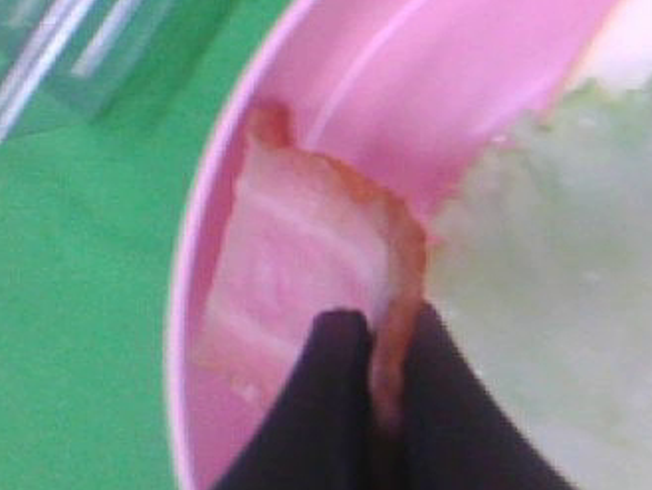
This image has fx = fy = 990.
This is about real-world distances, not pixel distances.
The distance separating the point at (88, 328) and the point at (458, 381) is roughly seventeen centimetres.
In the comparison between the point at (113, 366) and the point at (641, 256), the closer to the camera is the point at (641, 256).
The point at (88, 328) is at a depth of twenty-five centimetres.
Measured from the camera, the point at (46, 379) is twenty-five centimetres away.
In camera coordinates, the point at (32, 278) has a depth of twenty-five centimetres.
